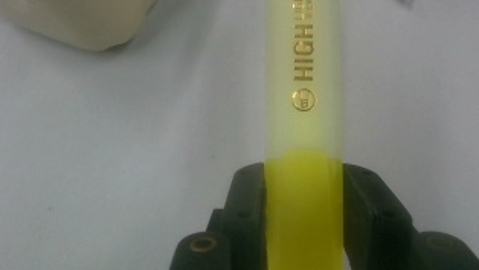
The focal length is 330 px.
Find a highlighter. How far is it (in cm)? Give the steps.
Location: (304, 168)
Edges: (266, 139), (340, 139)
Size in the image = 340 - 266 = 74 px
Physical size ≈ 1.9 cm
Distance from the camera = focal length · physical size / size in the image = 330 · 1.9 / 74 = 8.5 cm
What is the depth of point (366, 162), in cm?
15.1
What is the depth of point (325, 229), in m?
0.08
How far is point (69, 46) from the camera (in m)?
0.15
